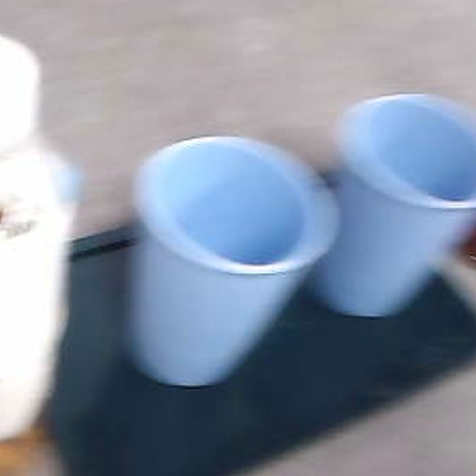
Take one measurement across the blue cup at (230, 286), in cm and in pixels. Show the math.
Physical size ≈ 12.2 cm
Endpoints: (225, 376), (240, 138)
Apparent size = √((240 − 225)² + (376 − 138)²) = 238 px
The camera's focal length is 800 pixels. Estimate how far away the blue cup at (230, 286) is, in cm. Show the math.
Distance from the camera = focal length × physical size ÷ apparent size = 800 × 12.2 ÷ 238 = 41.0 cm
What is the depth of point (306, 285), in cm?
47.5
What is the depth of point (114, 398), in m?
0.400
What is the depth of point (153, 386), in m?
0.410
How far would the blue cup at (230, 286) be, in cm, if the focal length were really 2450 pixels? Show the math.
Distance from the camera = focal length × physical size ÷ apparent size = 2450 × 12.2 ÷ 238 = 125.6 cm
